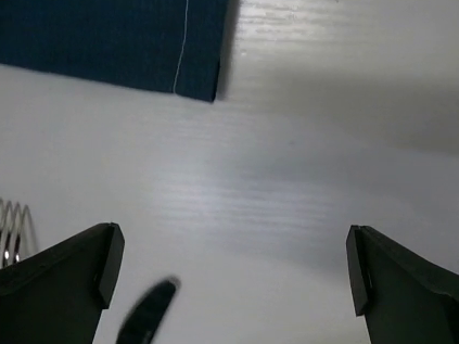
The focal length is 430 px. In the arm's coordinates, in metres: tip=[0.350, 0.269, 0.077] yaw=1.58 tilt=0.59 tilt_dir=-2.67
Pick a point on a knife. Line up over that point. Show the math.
Knife: at (142, 323)
Spot straight below the gripper: (274, 180)
Error right in the image ≈ -0.081 m
Error up in the image ≈ -0.101 m
Image right, in the arm's axes = (cos(yaw), sin(yaw)) = (cos(1.58), sin(1.58)) = (-0.009, 1.000)
Image up, in the arm's axes = (-sin(yaw), cos(yaw)) = (-1.000, -0.009)
Move = error right * image right + error up * image up = -0.081 * (-0.009, 1.000) + (-0.101) * (-1.000, -0.009) = (0.102, -0.080) m
New position = tip + move = (0.350, 0.269) + (0.102, -0.080) = (0.452, 0.189) m
Distance to move = sqrt(0.102^2 + (-0.080)^2) = 0.130 m
Already lined up (within 0.02 m)? 0.130 >= 0.02, so no
